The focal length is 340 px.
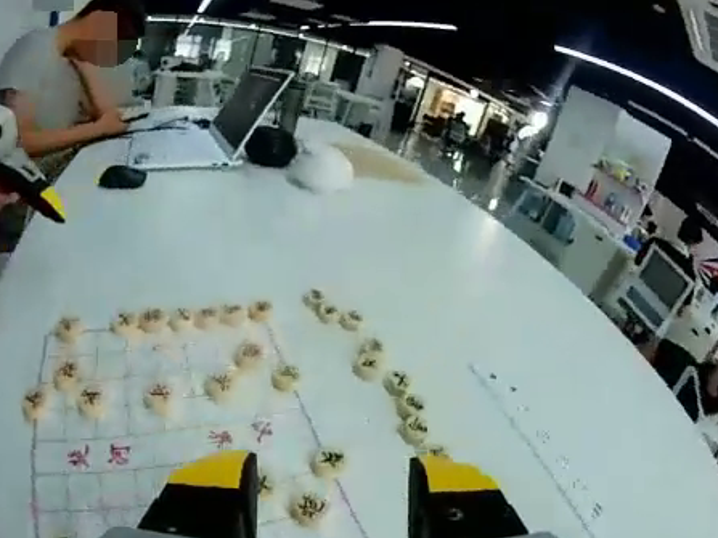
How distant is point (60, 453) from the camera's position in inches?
6.00

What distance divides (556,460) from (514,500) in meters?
0.096

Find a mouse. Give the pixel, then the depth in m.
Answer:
(119, 175), 0.501 m

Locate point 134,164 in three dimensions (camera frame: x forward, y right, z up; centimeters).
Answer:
(57.8, -46.6, 23.3)

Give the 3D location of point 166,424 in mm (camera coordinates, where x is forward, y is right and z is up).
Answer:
(219, -154, -123)

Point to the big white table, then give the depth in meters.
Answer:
(453, 280), 0.576 meters

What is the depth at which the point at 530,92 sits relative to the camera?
15.768 ft

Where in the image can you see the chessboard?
(172, 440)

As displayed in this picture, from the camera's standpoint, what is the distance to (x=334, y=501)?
21.4 cm

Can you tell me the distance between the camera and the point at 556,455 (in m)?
0.308

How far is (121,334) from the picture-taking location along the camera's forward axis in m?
0.270

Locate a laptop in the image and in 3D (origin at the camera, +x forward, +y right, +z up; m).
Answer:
(216, 124), at (0.875, -0.410, 0.437)

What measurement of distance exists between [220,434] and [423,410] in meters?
0.189

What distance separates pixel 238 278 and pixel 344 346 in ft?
0.515

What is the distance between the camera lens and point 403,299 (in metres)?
0.475

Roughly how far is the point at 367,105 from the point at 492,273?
570.6 centimetres

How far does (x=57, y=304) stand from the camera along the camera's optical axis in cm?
26.2

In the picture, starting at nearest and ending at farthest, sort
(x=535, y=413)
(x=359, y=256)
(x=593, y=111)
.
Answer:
(x=535, y=413) → (x=359, y=256) → (x=593, y=111)

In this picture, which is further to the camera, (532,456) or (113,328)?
(532,456)

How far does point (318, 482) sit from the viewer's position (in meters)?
0.224

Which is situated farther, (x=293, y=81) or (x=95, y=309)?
(x=293, y=81)
